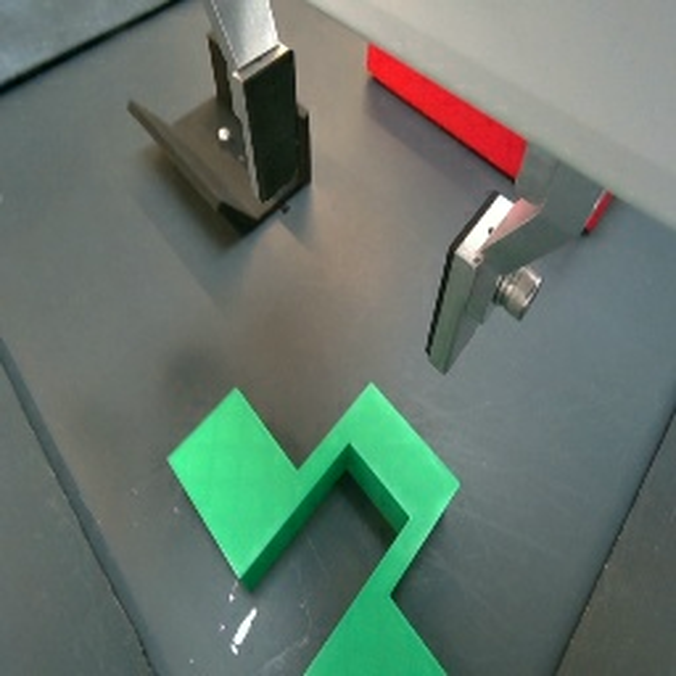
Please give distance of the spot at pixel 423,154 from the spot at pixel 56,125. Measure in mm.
328 mm.

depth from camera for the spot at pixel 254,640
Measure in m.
0.202 m.

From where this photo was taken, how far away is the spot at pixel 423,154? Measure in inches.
14.0 in.

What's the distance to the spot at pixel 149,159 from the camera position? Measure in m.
0.349 m.

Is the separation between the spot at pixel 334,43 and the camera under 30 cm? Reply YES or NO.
NO.

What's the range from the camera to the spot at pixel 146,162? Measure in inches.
13.7 in.

